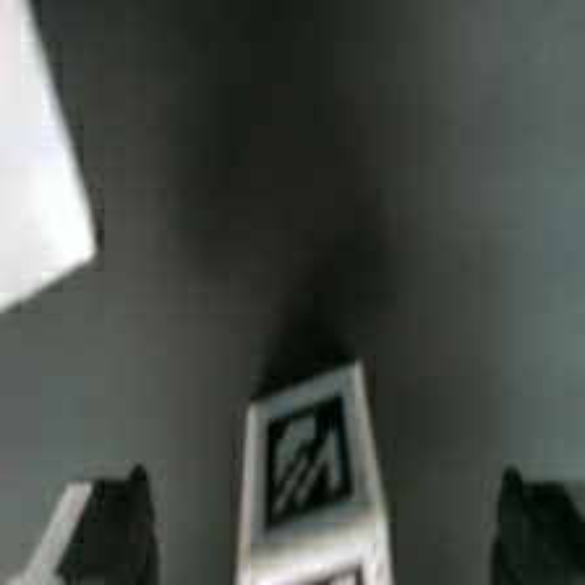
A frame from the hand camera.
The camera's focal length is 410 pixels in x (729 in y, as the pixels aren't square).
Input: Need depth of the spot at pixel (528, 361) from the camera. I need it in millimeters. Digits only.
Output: 110
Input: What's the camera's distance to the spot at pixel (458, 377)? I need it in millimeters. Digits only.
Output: 111
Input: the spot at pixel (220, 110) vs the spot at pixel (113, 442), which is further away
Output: spot at pixel (113, 442)
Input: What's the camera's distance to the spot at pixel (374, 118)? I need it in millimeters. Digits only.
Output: 91
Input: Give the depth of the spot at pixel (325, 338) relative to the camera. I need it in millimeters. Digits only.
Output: 106
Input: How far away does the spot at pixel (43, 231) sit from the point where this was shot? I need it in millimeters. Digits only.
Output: 94
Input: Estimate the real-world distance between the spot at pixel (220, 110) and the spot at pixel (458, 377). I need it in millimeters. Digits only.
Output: 73
